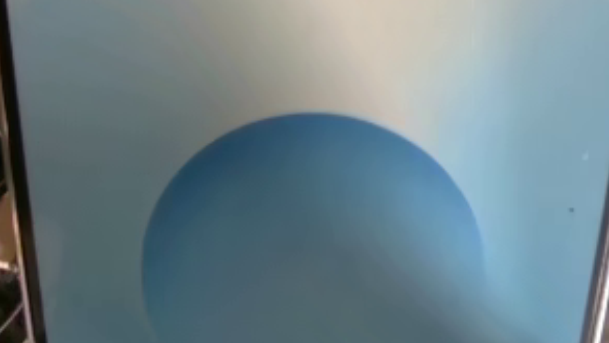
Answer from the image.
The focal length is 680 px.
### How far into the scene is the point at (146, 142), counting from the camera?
About 0.078 m.

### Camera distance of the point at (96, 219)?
About 0.080 m.

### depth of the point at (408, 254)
About 0.081 m.

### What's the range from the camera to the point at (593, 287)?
About 0.081 m.

